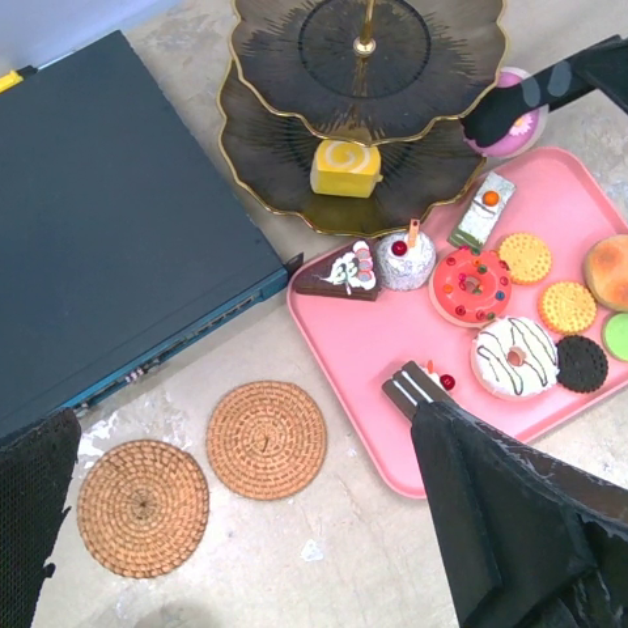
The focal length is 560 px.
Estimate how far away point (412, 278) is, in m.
0.478
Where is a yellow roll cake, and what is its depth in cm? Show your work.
Pixel: (346, 168)
Edge pixels: (312, 166), (380, 172)
Size in the image = √((380 - 312)² + (172 - 166)²) = 68 px
Physical size ≈ 5.8 cm
Depth = focal length · physical size / size in the image = 560 · 5.8 / 68 = 47.8 cm
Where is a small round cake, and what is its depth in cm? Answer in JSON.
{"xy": [523, 135], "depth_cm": 44.2}
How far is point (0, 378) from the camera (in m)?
0.447
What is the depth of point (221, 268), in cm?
46.5
